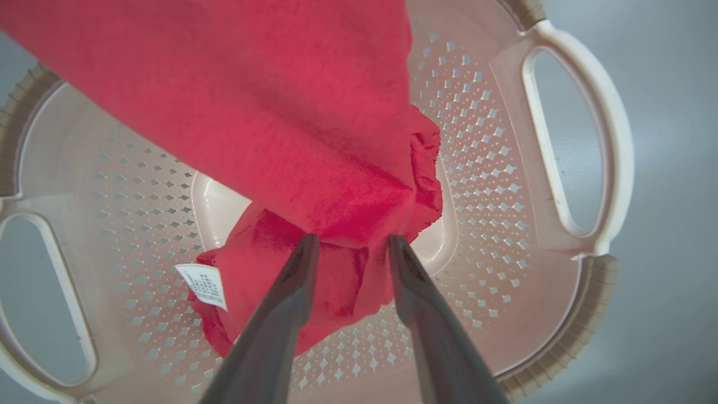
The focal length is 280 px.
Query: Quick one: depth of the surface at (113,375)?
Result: Approximately 0.143 m.
